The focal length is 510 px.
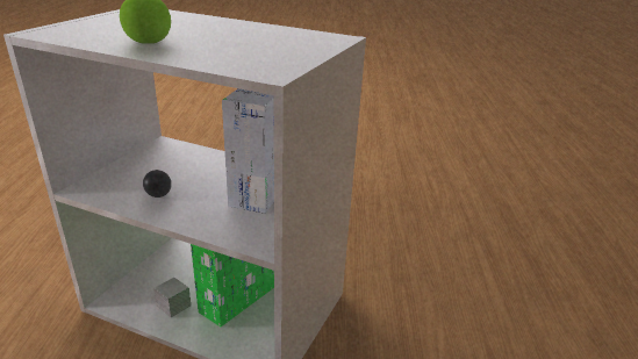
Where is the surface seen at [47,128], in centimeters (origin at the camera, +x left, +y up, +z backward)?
(40.2, 7.3, -75.2)

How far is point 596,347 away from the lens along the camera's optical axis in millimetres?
882

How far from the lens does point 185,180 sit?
0.843 m

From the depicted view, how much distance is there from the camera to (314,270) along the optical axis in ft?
2.558

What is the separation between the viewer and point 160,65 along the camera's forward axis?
0.595 metres

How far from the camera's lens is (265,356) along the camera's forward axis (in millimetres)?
815

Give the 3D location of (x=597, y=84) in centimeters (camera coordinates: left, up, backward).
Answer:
(-123.5, 41.5, -232.0)

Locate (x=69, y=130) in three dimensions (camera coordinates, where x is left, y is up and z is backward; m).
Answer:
(0.388, 0.073, -0.790)

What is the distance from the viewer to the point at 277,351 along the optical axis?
727 mm

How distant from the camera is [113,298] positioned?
0.922 m

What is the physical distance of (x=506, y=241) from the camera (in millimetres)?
1171

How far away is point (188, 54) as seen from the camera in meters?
0.637
